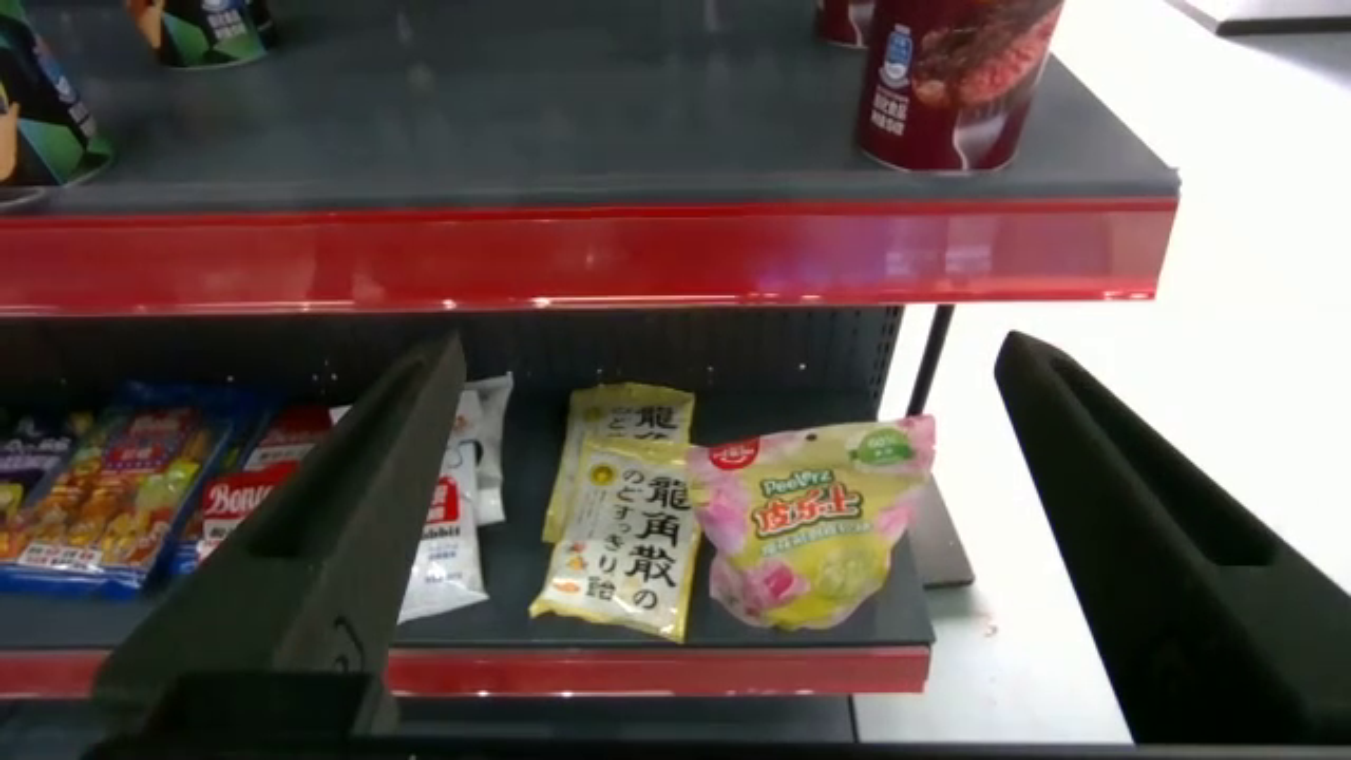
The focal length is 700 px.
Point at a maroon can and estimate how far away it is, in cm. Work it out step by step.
Pixel: (959, 51)
Endpoints: (866, 79), (1035, 87)
Size in pixels = sqrt((1035 - 866)^2 + (87 - 79)^2) = 169 px
Physical size: about 6.0 cm
Depth = focal length * physical size / size in pixels = 700 * 6.0 / 169 = 24.9 cm
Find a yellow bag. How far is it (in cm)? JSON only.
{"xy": [621, 566], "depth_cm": 61.0}
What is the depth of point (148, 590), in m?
0.623
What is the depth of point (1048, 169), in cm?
27.3
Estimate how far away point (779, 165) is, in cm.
28.0
